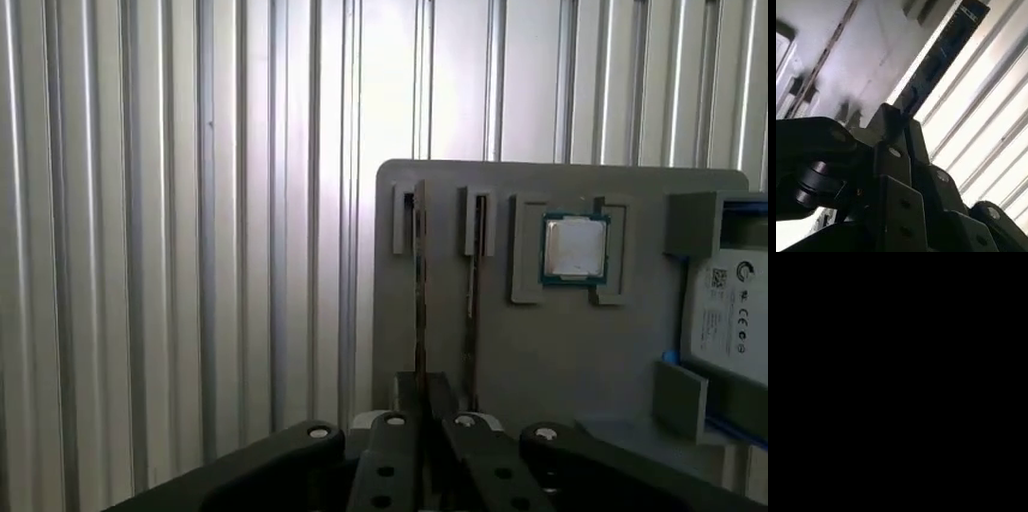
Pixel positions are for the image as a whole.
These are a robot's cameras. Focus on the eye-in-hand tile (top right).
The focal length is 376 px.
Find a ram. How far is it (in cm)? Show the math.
Position in the image: (941, 58)
Opposite edges: (900, 111), (978, 1)
Span in pixels = √((978 - 900)² + (111 - 1)²) = 135 px
Real span ≈ 4.9 cm
Depth = focal length × real span / span in pixels = 376 × 4.9 / 135 = 13.6 cm
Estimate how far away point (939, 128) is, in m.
0.271
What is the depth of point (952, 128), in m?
0.272
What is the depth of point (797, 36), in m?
0.231
